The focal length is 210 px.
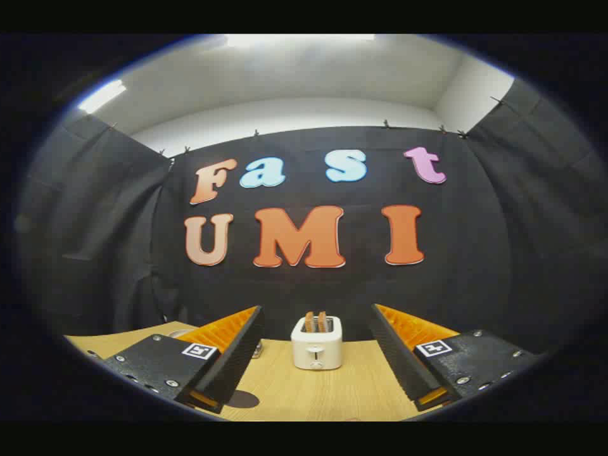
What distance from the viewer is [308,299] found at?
0.812 meters

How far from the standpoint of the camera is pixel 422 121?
1.463 meters

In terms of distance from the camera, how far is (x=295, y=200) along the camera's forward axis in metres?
0.926

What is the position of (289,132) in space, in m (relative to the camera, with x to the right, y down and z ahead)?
(-0.083, -0.618, 1.056)

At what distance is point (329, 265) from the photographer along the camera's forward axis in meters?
0.818

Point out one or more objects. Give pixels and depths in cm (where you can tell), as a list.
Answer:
- wood-grain table [306,393]
- boxy white toaster [316,342]: 43.0 cm

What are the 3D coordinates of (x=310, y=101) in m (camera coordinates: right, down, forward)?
(0.051, -1.358, 1.587)

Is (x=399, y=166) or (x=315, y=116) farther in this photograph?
(x=315, y=116)

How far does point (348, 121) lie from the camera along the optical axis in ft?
4.840

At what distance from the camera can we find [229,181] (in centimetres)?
107.8

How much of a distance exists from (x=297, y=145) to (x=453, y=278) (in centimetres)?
104.1

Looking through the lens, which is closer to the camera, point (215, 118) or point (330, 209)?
point (330, 209)

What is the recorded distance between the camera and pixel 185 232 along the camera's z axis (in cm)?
109.0

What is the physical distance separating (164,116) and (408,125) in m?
2.553

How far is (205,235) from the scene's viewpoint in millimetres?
1039

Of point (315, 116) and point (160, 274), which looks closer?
point (160, 274)

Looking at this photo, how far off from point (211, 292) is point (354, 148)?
1.096 meters

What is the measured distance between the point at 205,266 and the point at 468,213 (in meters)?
1.333
